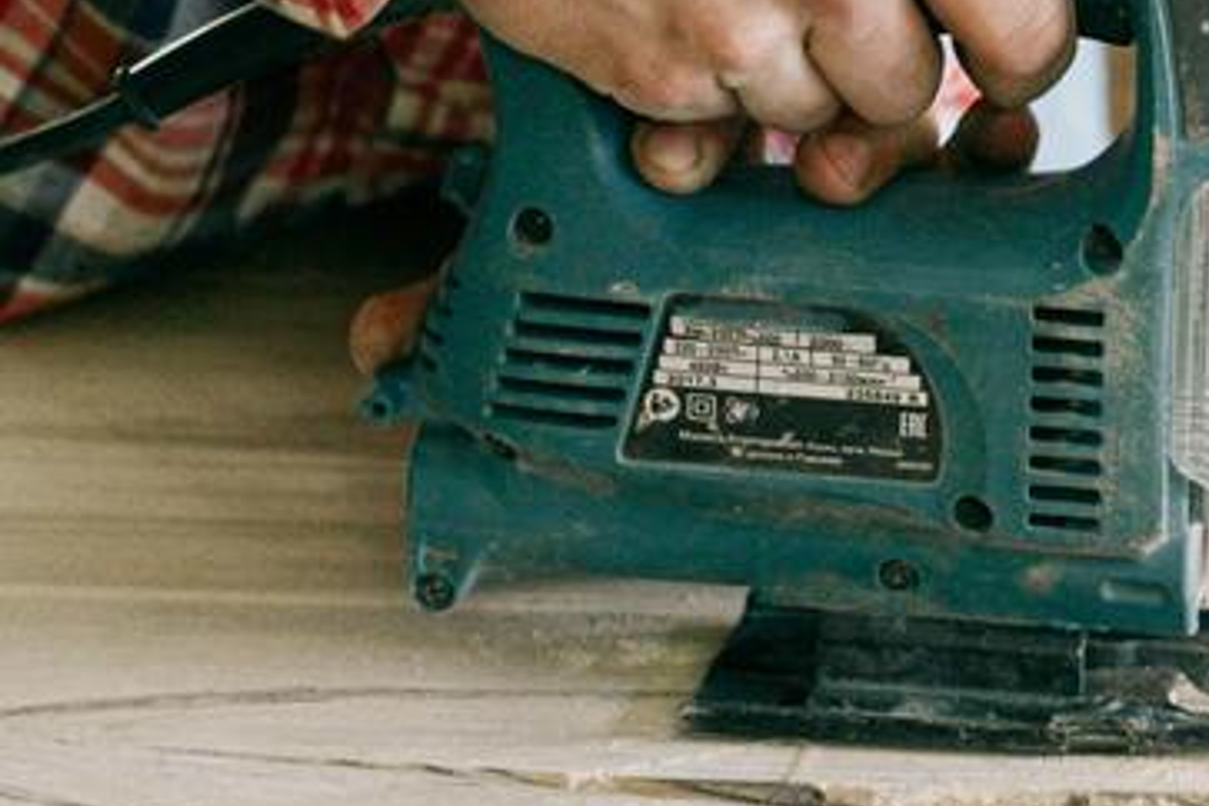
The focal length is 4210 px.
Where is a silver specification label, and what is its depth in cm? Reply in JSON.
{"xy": [787, 398], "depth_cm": 92.0}
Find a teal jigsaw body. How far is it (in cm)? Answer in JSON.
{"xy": [940, 284], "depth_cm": 91.2}
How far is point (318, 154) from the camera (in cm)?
112.6
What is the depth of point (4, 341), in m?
1.088
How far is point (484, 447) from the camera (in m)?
0.943
